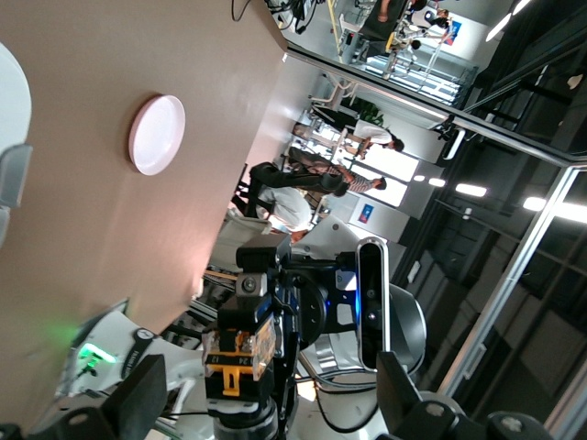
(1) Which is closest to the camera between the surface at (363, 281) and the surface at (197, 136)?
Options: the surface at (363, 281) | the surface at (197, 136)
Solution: the surface at (363, 281)
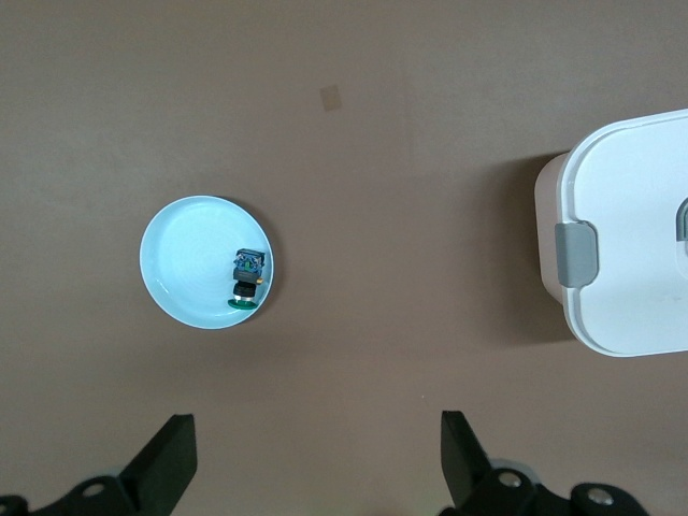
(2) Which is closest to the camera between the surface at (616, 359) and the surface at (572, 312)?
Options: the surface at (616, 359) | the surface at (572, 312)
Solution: the surface at (572, 312)
